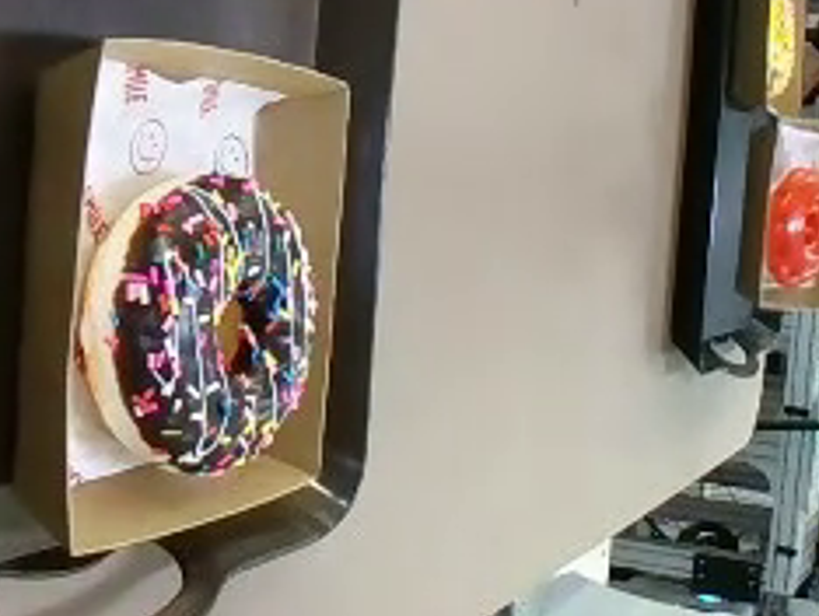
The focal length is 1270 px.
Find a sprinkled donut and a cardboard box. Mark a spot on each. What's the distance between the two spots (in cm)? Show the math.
Sprinkled donut: pixel (208, 243), depth: about 37.1 cm
Cardboard box: pixel (131, 505), depth: about 37.6 cm
Difference in the image plane: about 8.5 cm
Depth difference = 37.6 - 37.1 = 0.5 cm
Distance = sqrt(difference in the image plane^2 + depth difference^2) = sqrt(8.5^2 + 0.5^2) = 8.5 cm
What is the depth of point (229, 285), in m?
0.378
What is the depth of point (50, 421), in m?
0.338
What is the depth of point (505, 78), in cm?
64.0
